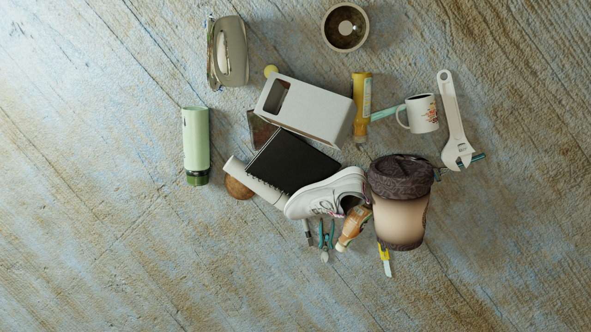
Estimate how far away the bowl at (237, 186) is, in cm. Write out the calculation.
Edge pixels: (224, 175), (253, 196)
Real size across the view ≈ 10.5 cm
Size in pixels = sqrt((253 - 224)^2 + (196 - 175)^2) = 36 px
Focal length ≈ 420 px
Depth = focal length * real size / size in pixels = 420 * 10.5 / 36 = 122.5 cm
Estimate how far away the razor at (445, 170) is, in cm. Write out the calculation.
Edge pixels: (433, 172), (486, 156)
Real size across the view ≈ 15.0 cm
Size in pixels = sqrt((486 - 433)^2 + (172 - 156)^2) = 55 px
Depth = focal length * real size / size in pixels = 420 * 15.0 / 55 = 114.5 cm
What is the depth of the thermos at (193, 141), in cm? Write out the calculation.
Edge pixels: (194, 106), (197, 186)
Real size across the view ≈ 23.3 cm
Size in pixels = sqrt((197 - 194)^2 + (186 - 106)^2) = 80 px
Depth = focal length * real size / size in pixels = 420 * 23.3 / 80 = 122.3 cm
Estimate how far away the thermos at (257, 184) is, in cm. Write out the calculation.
Edge pixels: (226, 161), (285, 204)
Real size across the view ≈ 21.3 cm
Size in pixels = sqrt((285 - 226)^2 + (204 - 161)^2) = 73 px
Depth = focal length * real size / size in pixels = 420 * 21.3 / 73 = 122.5 cm
